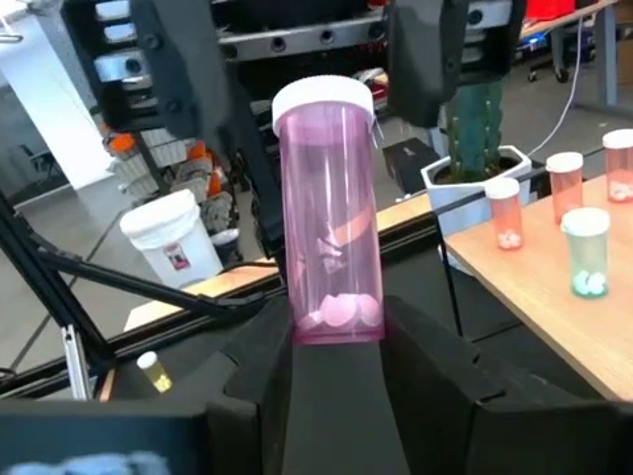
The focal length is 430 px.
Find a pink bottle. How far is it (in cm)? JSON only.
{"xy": [323, 116], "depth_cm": 10.8}
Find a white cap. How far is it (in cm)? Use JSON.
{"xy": [314, 90], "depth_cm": 11.0}
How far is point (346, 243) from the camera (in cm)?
10.3
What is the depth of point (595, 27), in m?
2.723
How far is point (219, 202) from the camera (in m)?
3.128
